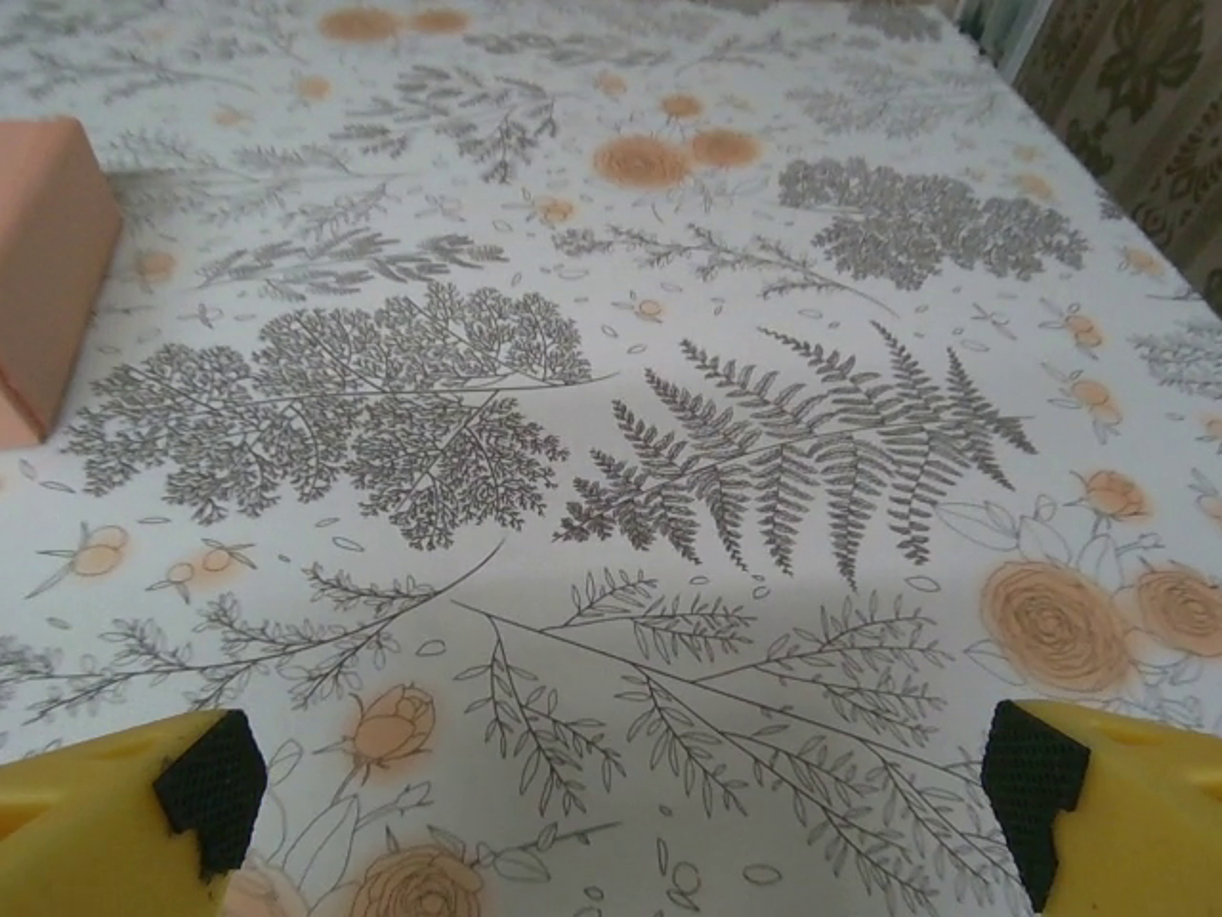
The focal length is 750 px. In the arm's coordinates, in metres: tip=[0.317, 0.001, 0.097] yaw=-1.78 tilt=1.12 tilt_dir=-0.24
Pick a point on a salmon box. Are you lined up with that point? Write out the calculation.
Salmon box: at (48, 251)
Going straight down, the gripper lands at: (599, 874)
Gap right in the picture ≈ -0.166 m
Gap up in the picture ≈ 0.158 m
Picture right, in the arm's axes = (cos(yaw), sin(yaw)) = (cos(-1.78), sin(-1.78)) = (-0.208, -0.978)
Picture up, in the arm's axes = (-sin(yaw), cos(yaw)) = (0.978, -0.208)
Move = gap right · picture right + gap up · picture up = -0.166 · (-0.208, -0.978) + 0.158 · (0.978, -0.208) = (0.189, 0.129) m
Target = tip + move = (0.317, 0.001) + (0.189, 0.129) = (0.506, 0.130) m
Length of the move = √(0.189² + 0.129²) = 0.229 m
Lined up (within 0.02 m)? 0.229 ≥ 0.02, so no
